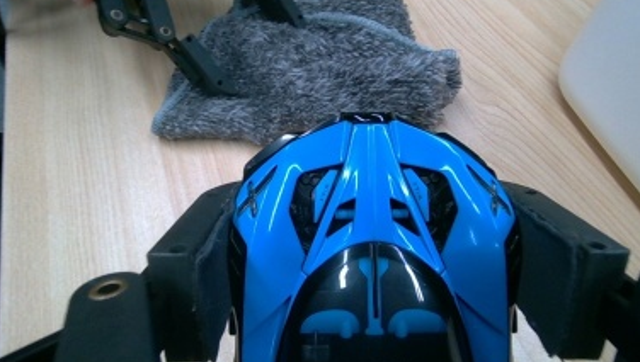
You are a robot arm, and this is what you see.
### At what distance from the camera does the glossy blue plastic toy car at 371,255 appear (millimetres)? Format: JSON
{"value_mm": 69}

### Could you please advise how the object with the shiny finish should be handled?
Gently, to avoid scratching it

### is point 55,155 further away than 100 millimetres from cam
Format: JSON
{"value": true}

### What is the distance between point 392,274 and the glossy blue plastic toy car at 371,255, measured point to point (millimetres)? Format: JSON
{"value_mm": 5}

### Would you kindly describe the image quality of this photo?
Well lit but slightly soft and grainy

### Is point 445,262 at less than 200 millimetres from the camera? Format: JSON
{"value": true}

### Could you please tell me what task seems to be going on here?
A gripper is holding a blue toy car while another gripper is at a grey cloth, perhaps to wipe the car.

